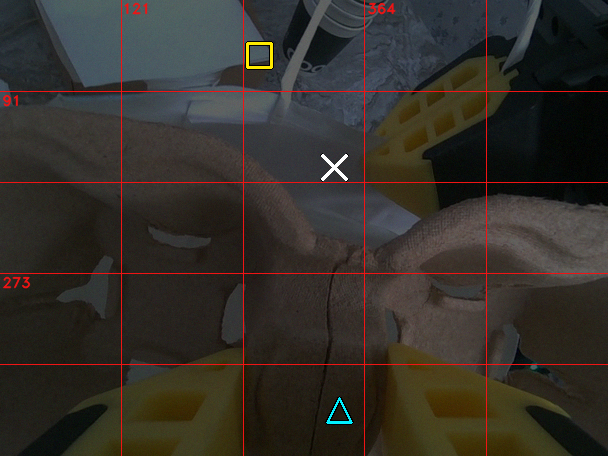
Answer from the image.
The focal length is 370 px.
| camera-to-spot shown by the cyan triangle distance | 3 inches |
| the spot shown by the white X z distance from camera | 7 inches |
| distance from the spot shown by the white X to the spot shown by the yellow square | 12 inches |
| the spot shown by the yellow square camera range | 16 inches |
